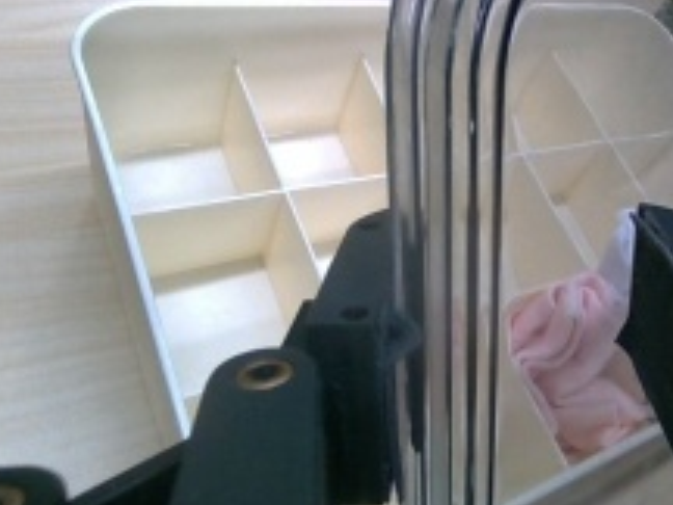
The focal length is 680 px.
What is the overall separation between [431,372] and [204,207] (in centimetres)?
17.4

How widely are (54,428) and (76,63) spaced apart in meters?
0.118

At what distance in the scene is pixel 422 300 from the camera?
0.266 ft

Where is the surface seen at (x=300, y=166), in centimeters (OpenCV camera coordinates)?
(-1.5, -4.0, 31.9)

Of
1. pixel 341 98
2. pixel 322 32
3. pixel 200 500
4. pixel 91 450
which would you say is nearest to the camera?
pixel 200 500

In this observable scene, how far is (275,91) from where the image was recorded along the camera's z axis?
0.985 ft

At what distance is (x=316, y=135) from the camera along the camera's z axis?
330mm

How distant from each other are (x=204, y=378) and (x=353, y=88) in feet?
0.464

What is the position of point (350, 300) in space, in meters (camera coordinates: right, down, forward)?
(0.002, 0.006, 0.079)

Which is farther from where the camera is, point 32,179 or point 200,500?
point 32,179

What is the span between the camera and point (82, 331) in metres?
0.261

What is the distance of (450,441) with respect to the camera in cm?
8.3

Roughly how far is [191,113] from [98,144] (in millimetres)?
83

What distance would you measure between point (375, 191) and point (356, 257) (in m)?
0.189

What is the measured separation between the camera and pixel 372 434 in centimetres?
7.7

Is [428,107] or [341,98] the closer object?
[428,107]

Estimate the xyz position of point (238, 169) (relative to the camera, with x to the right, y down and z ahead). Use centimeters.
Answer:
(-4.0, -3.5, 29.4)

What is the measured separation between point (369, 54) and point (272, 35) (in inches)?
1.90

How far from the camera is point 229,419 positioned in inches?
2.63

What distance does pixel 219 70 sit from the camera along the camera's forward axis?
0.279 m

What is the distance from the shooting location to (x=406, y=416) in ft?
0.270

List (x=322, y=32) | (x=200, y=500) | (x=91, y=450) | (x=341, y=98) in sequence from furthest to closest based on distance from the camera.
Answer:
(x=341, y=98), (x=322, y=32), (x=91, y=450), (x=200, y=500)

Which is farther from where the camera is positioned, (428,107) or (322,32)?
(322,32)
